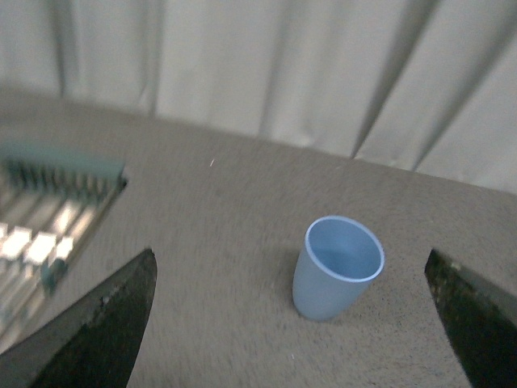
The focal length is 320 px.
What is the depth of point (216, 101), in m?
0.600
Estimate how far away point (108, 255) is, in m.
0.383
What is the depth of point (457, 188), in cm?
62.6
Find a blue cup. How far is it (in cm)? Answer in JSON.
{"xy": [342, 255], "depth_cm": 36.3}
